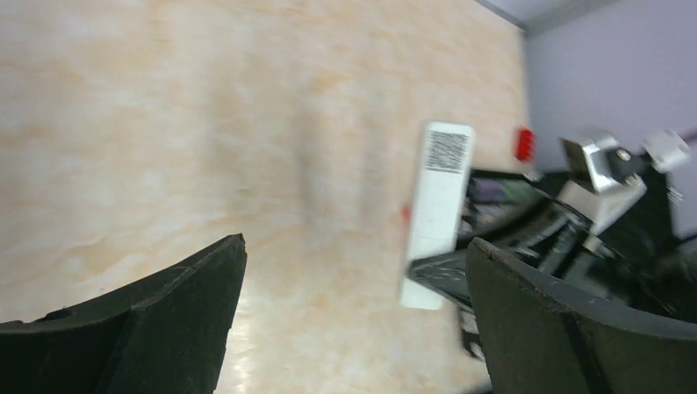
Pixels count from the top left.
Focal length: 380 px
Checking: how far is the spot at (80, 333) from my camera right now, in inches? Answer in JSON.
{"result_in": 2.4}
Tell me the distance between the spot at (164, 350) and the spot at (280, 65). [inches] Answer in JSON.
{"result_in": 16.2}
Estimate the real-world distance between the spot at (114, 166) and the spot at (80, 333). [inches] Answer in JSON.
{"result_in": 12.7}
